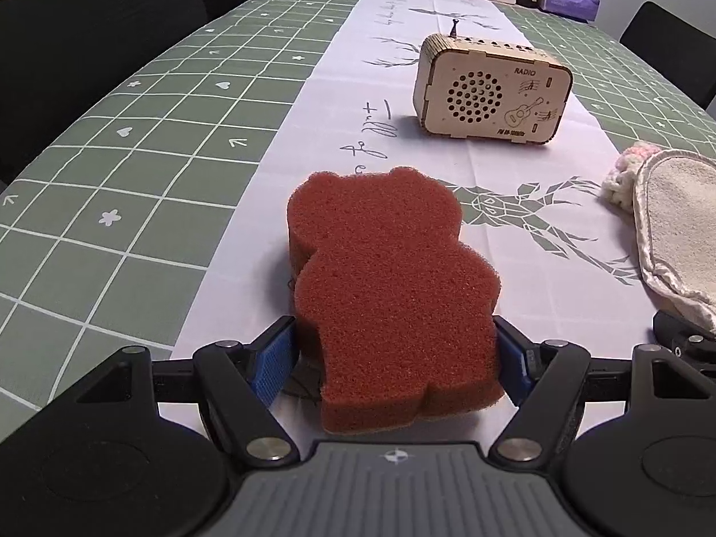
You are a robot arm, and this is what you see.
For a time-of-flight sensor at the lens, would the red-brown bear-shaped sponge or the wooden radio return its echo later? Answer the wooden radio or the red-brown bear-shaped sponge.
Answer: the wooden radio
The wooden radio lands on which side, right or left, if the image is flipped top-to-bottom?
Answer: right
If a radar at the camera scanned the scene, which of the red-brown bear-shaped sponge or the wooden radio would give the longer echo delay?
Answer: the wooden radio
